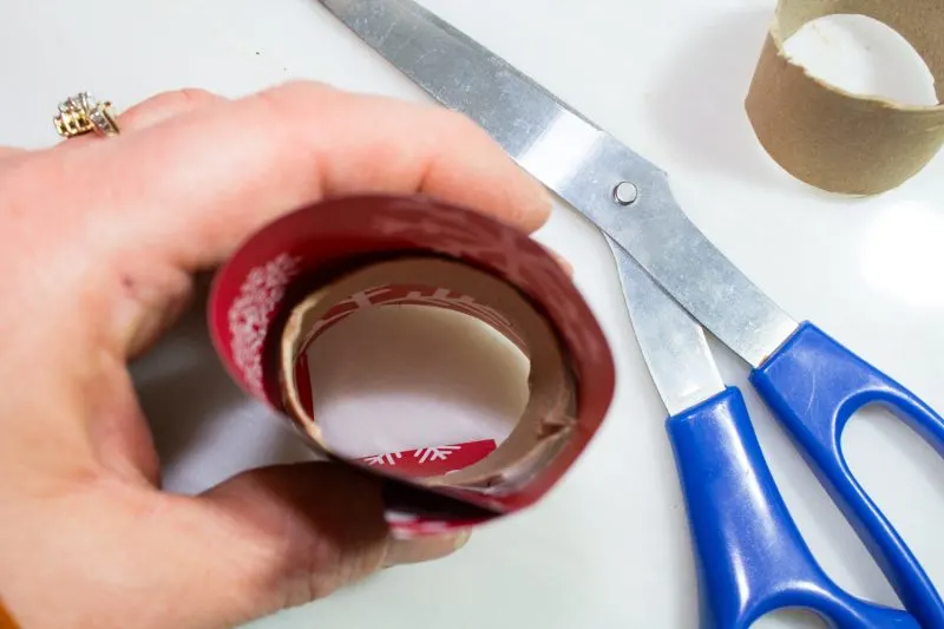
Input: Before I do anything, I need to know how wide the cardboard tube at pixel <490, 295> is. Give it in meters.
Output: 0.041 meters wide.
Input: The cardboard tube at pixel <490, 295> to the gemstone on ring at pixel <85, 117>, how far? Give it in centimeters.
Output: Straight line: 7.1 centimeters.
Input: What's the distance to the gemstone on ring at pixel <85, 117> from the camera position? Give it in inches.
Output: It's roughly 8.7 inches from the lens.
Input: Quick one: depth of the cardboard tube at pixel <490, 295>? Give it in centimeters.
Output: It's 20.1 centimeters away.
